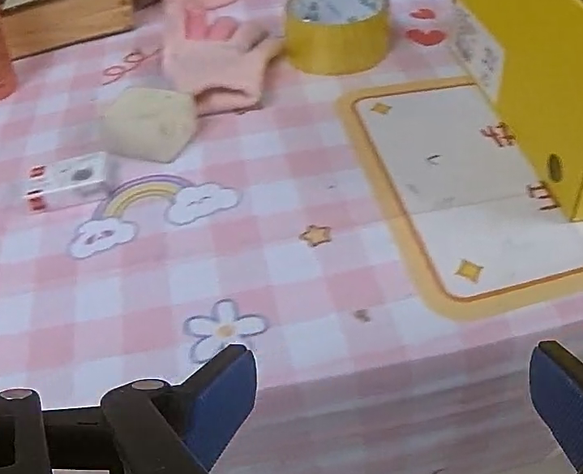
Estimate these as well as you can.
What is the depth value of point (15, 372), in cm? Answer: 28.2
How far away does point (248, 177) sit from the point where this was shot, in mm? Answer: 376
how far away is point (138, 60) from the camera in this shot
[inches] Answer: 19.5
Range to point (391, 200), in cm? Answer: 35.3
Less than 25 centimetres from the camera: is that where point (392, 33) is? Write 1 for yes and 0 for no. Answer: 0
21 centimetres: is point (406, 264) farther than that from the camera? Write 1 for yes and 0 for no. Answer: 1
